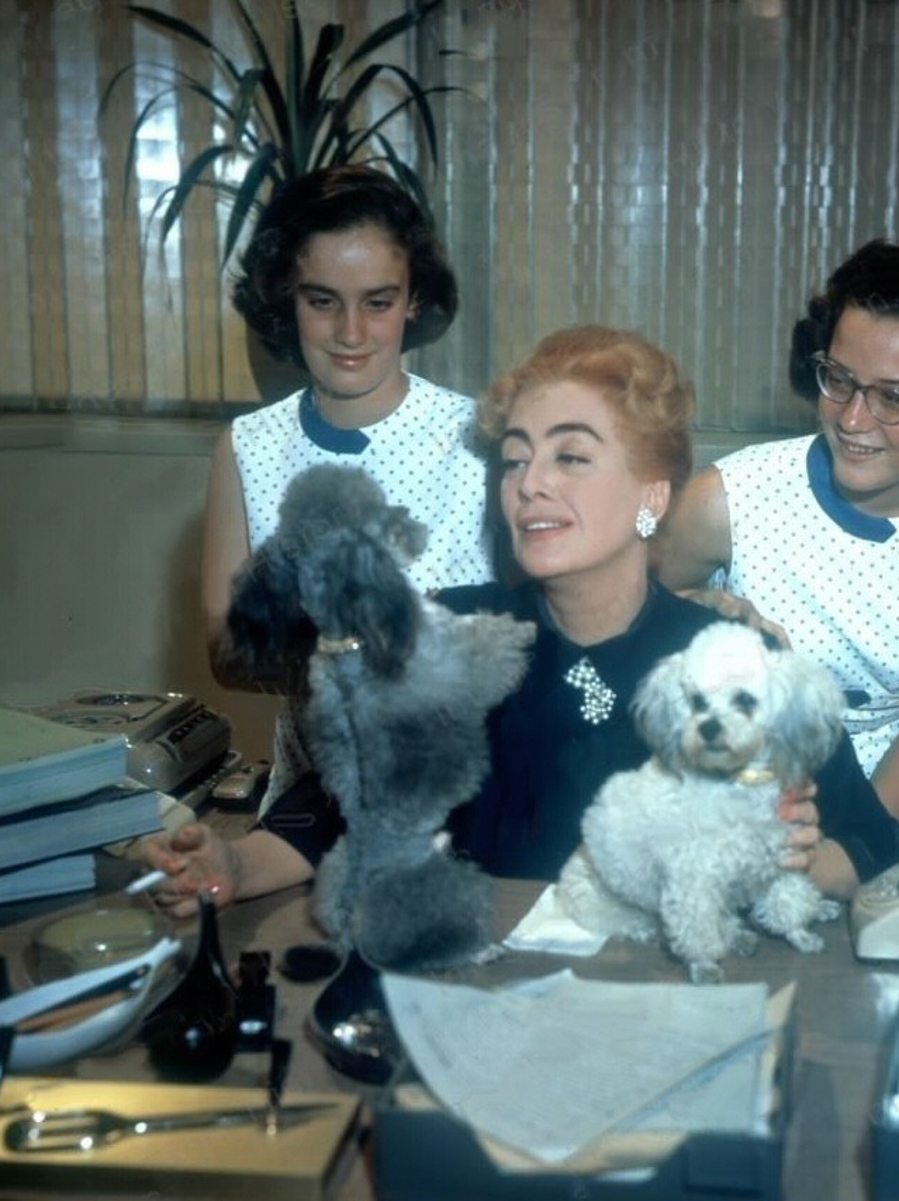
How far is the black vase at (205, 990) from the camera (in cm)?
117.2
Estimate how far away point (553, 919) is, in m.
1.34
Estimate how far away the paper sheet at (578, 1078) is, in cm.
105.7
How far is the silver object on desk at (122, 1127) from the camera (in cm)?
101.3
